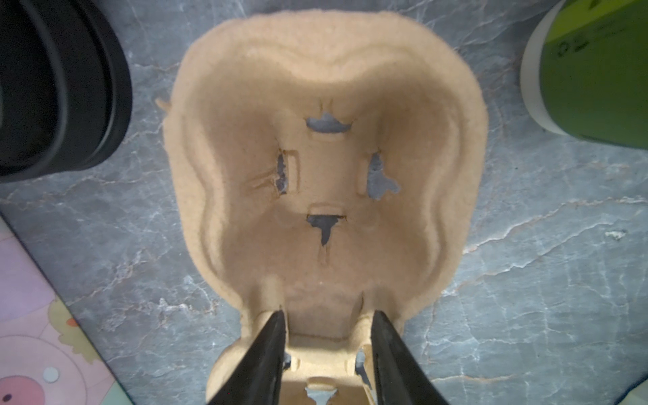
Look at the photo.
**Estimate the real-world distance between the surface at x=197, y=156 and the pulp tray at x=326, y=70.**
Roughly 50 mm in a straight line.

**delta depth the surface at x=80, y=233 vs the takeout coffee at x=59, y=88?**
About 49 mm further away.

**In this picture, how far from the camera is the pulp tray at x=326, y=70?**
Roughly 70 mm.

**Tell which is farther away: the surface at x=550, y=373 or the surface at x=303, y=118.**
My answer is the surface at x=550, y=373.

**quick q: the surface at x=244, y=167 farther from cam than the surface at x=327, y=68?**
Yes

